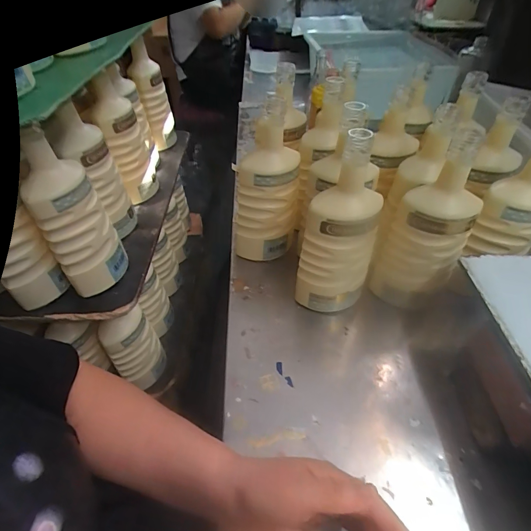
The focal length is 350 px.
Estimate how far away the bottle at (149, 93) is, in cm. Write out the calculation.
Edges: (133, 43), (173, 145)
Actual size ~ 22.9 cm
Apparent size = sqrt((173 - 133)**2 + (145 - 43)**2) = 110 px
Distance from the camera = focal length * actual size / apparent size = 350 * 22.9 / 110 = 72.9 cm
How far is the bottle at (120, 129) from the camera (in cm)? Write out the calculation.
Edges: (94, 76), (152, 196)
Actual size ~ 23.1 cm
Apparent size = sqrt((152 - 94)**2 + (196 - 76)**2) = 133 px
Distance from the camera = focal length * actual size / apparent size = 350 * 23.1 / 133 = 60.8 cm
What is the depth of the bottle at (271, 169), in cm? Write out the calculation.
Edges: (272, 96), (261, 262)
Actual size ~ 25.6 cm
Apparent size = sqrt((272 - 261)**2 + (262 - 96)**2) = 166 px
Distance from the camera = focal length * actual size / apparent size = 350 * 25.6 / 166 = 54.0 cm
